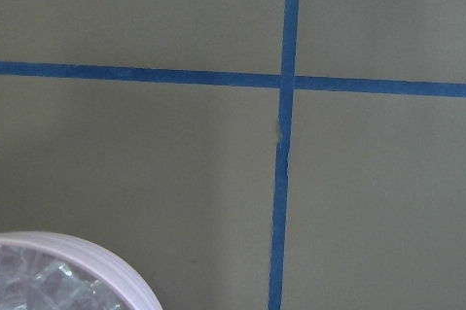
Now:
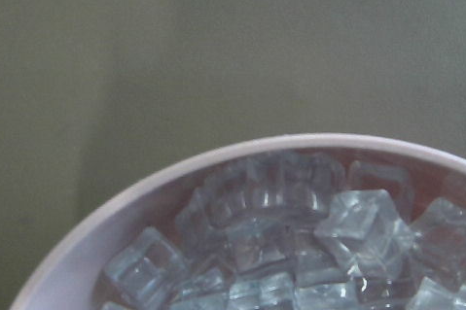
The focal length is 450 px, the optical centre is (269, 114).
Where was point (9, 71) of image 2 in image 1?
out of view
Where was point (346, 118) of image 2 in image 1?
[107, 206]
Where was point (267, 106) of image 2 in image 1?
[56, 197]
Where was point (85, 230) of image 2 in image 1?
out of view
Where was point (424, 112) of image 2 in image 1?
[156, 204]
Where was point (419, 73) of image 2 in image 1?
[153, 179]
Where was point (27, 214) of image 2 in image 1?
out of view
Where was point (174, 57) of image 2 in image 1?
out of view
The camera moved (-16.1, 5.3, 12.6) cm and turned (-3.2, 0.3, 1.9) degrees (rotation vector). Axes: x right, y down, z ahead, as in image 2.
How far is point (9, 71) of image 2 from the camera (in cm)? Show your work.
In image 1: out of view, so can't triangulate
Depth ≈ 21.8 cm
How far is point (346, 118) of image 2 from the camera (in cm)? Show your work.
In image 1: (107, 206)
Lens distortion: small
Without the rotation = (107, 206) rotated by (3.2, -0.3, -1.9) degrees = (109, 186)
Disparity in x = 109 − 346 = -237 px
Pixels from centre = 109 − 269 = -160 px
Depth = (focal length × move right − pixels from centre × move ahead) / disparity = (450 × (-16.1) − (-160) × 12.6) / (-237) = (-7245 − (-2016)) / (-237) = -5229 / (-237) = 22.1 cm
